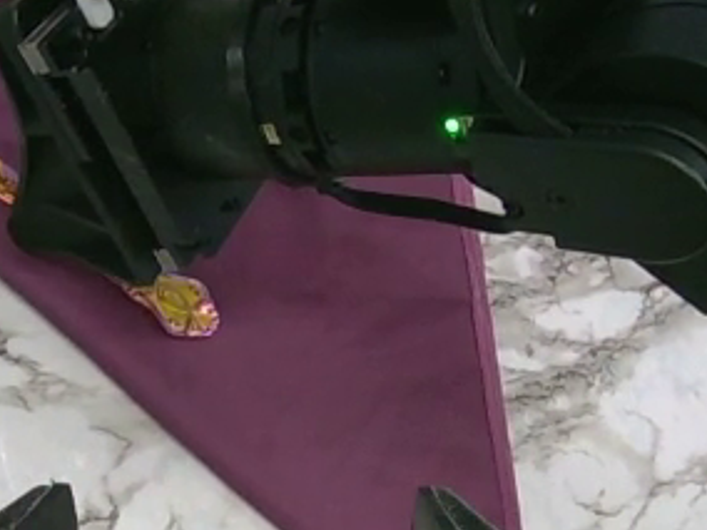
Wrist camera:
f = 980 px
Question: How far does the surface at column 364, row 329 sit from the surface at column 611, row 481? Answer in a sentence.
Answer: As the crow flies, the surface at column 611, row 481 to the surface at column 364, row 329 is 155 millimeters.

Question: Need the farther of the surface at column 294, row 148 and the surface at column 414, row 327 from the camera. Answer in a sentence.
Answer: Given the surface at column 294, row 148 and the surface at column 414, row 327, the farther one from the lens is the surface at column 414, row 327.

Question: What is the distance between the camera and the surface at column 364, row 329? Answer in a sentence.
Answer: From the viewpoint of this photo, the surface at column 364, row 329 is 446 millimeters away.

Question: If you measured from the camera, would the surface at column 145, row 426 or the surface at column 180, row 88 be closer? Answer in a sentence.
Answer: Looking at the surface at column 145, row 426 and the surface at column 180, row 88, what sits nearer the lens is the surface at column 180, row 88.

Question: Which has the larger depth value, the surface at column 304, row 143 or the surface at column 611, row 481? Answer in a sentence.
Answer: Measured from the camera, the farther of the surface at column 304, row 143 and the surface at column 611, row 481 is the surface at column 611, row 481.

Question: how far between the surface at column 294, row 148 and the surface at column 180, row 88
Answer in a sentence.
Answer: Measured point to point, the surface at column 294, row 148 and the surface at column 180, row 88 are 39 millimeters apart.

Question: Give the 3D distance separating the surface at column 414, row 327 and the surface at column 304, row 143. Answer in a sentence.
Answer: The estimated distance from the surface at column 304, row 143 to the surface at column 414, row 327 is 202 millimeters.

